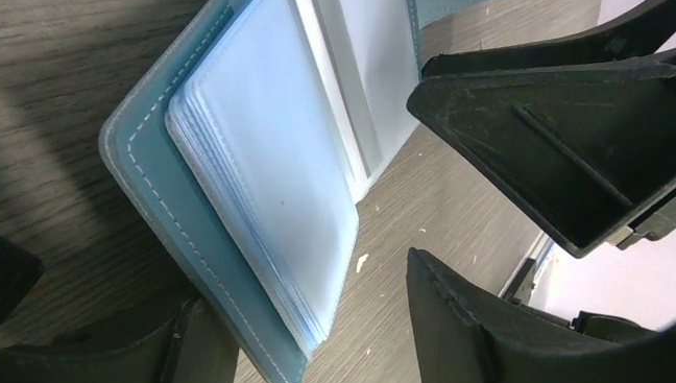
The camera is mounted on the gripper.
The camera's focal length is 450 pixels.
**Question:** Identify the one closer to the camera: pixel <283, 358> or pixel <364, 330>.
**Answer:** pixel <283, 358>

**Question:** Please report the distance between the lens and pixel <657, 140>. Round it.
**Answer:** 14 centimetres

**Question:** Please determine how far apart pixel <213, 262> and pixel <364, 330> are. Round it.
**Answer:** 15 centimetres

**Question:** Depth to pixel <549, 306>, please. Round it.
**Answer:** 77 centimetres

**Question:** Could you estimate how far pixel <426, 259> is from the camera? Round it.
**Answer:** 13 centimetres

**Question:** How far is pixel <549, 306> from pixel <144, 158>? Round it.
**Answer:** 82 centimetres

**Question:** Find the distance between pixel <144, 158> and the camera. Round it.
**Answer:** 9 centimetres

